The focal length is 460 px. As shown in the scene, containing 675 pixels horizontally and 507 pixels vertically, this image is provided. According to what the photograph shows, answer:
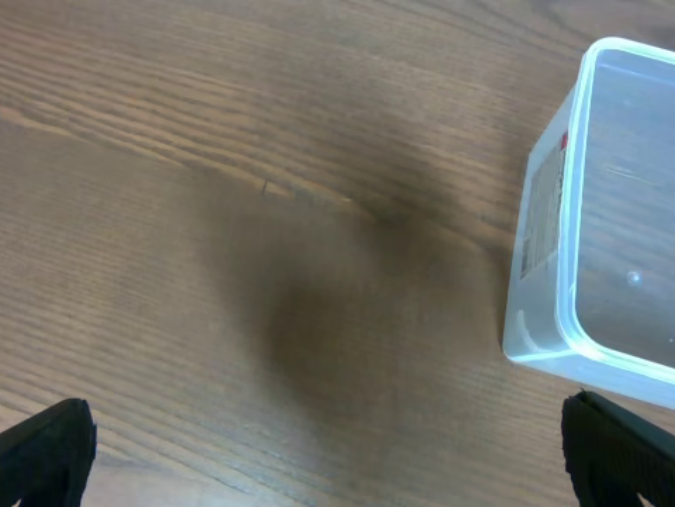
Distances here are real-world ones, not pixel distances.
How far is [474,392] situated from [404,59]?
25.4 centimetres

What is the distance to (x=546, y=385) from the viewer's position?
27.9 centimetres

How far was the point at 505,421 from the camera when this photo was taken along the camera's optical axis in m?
0.270

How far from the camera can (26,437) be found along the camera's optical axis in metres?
0.076

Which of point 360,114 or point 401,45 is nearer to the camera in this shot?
point 360,114

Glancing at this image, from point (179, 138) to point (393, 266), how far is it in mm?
174

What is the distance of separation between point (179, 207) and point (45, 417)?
234mm

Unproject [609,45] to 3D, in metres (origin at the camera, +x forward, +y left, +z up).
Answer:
(0.231, -0.140, 0.107)

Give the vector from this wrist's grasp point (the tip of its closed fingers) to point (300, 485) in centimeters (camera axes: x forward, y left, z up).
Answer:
(15.5, 2.1, -9.3)

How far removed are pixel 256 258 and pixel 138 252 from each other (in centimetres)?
7.5

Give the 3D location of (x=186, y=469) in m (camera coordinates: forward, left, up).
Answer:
(0.249, 0.083, -0.118)

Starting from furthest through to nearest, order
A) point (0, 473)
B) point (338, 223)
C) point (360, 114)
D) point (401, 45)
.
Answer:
point (401, 45) > point (360, 114) > point (338, 223) > point (0, 473)

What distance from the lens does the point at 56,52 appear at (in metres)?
0.340

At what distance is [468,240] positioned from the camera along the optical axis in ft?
1.015

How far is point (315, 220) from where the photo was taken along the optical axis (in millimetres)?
307

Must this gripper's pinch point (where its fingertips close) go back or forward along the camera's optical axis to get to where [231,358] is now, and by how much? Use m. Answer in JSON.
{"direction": "forward", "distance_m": 0.176}

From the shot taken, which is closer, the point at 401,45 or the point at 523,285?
the point at 523,285

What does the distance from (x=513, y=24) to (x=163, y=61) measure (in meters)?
0.287

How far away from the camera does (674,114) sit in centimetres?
25.5

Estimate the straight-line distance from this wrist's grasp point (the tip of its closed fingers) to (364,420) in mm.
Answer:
181

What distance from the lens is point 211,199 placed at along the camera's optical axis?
1.007ft

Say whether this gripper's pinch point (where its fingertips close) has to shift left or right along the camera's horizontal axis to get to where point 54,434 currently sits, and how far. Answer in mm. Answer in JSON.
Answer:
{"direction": "left", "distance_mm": 52}

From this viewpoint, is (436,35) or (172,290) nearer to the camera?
(172,290)

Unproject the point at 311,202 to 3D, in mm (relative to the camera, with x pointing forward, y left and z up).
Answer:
(311, 18, 35)

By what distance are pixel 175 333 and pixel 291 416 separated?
85 mm

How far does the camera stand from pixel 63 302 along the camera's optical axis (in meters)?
0.276

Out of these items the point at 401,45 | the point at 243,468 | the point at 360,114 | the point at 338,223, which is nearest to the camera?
the point at 243,468
